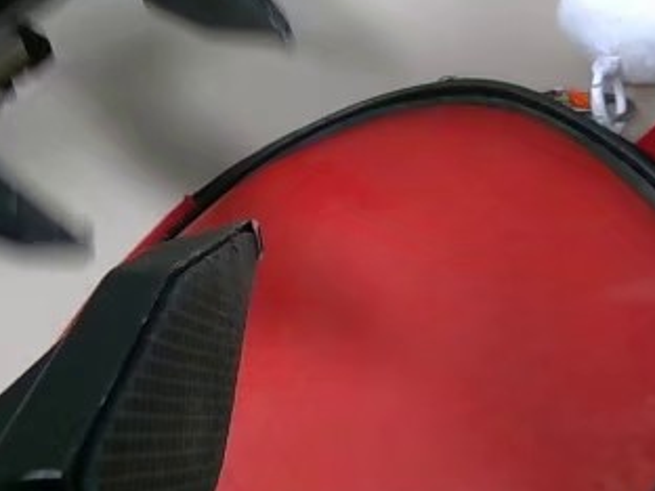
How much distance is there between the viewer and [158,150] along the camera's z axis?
0.302 m

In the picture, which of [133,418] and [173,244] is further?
[173,244]

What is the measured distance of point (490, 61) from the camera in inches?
11.11

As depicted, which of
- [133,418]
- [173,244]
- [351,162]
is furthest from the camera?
[351,162]

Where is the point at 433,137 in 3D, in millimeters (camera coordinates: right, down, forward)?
(32, -32, 245)

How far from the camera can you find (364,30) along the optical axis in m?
0.303

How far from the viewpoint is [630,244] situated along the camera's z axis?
0.679ft

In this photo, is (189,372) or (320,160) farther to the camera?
(320,160)

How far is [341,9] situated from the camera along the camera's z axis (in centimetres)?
31.1

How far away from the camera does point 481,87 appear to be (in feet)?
0.812

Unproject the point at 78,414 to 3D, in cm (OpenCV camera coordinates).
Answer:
(-1.9, 1.3, 6.7)

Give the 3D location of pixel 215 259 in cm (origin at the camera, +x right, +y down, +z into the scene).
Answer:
(-1.2, 0.1, 9.0)

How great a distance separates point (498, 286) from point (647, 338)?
0.040 m

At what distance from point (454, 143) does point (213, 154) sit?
0.310 ft

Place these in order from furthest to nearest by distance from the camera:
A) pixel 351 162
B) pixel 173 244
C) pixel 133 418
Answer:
pixel 351 162, pixel 173 244, pixel 133 418

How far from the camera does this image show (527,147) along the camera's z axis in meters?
0.231

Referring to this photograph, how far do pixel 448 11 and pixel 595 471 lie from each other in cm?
17.8

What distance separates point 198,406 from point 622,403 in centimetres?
13.5

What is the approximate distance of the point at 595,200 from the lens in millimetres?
216

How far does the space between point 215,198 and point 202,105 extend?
0.195ft

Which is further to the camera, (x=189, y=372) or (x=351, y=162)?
(x=351, y=162)

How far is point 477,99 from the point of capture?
247 mm

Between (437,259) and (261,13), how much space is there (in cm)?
8.1
